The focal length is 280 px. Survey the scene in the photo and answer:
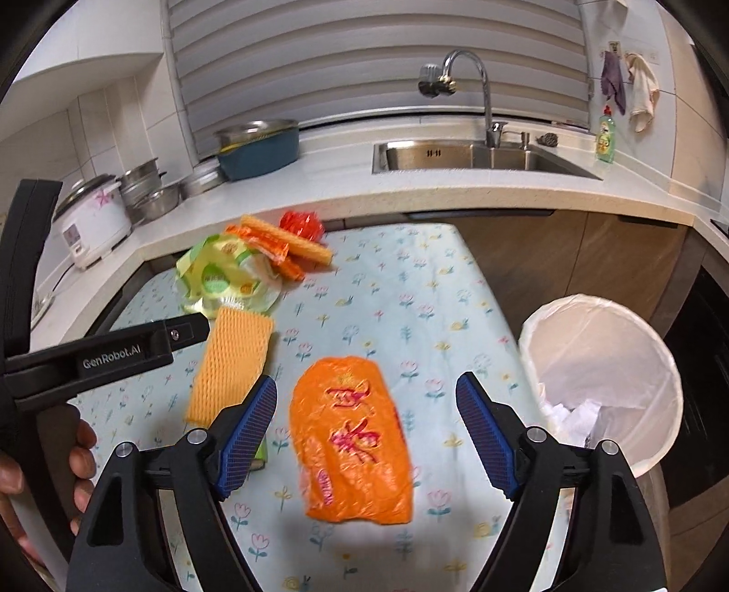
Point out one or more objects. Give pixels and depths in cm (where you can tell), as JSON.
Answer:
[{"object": "green soap bottle", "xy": [604, 137]}, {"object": "white-lined trash bin", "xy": [602, 379], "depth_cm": 32.2}]

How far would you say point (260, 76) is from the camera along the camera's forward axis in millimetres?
710

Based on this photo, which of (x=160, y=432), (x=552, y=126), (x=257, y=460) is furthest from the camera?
(x=552, y=126)

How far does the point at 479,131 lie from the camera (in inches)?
31.59

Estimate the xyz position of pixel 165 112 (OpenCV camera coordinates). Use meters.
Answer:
(-0.814, -0.788, 0.718)

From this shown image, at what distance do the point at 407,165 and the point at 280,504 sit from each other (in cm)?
92.1

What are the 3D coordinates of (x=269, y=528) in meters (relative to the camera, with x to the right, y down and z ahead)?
(-0.071, 0.164, 0.152)

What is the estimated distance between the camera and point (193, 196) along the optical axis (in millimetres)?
745

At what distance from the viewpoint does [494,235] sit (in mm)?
486

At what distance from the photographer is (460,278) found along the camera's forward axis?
0.337 meters

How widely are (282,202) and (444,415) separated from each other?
43.3 cm

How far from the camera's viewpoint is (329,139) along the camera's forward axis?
0.852 meters

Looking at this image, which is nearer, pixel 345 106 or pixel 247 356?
pixel 247 356

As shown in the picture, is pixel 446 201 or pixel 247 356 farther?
pixel 446 201

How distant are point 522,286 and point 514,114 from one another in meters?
0.745

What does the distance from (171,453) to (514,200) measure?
0.531 meters

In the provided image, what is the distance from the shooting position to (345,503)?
14.6 cm

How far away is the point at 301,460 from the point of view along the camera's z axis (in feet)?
0.549
